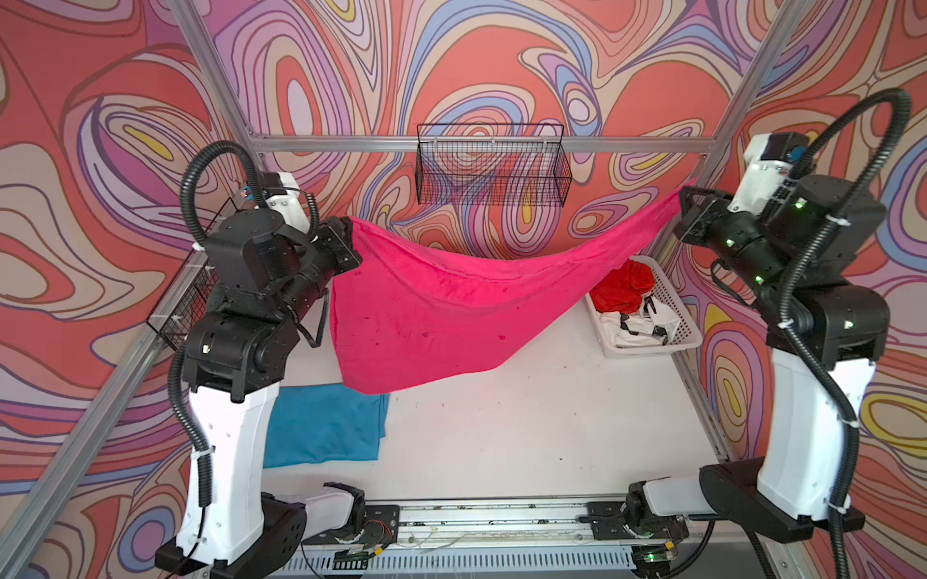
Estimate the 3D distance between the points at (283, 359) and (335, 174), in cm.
79.5
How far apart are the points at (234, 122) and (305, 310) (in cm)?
74.4
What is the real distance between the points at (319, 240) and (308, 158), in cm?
66.9
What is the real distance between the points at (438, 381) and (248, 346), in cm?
61.2
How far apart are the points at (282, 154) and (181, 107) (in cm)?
25.4
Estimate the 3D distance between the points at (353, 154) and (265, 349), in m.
0.791
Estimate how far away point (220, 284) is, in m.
0.344
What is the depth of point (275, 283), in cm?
35.5
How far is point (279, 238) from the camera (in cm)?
33.8
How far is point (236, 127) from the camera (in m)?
0.864
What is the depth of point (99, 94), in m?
0.550
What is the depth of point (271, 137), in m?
0.914
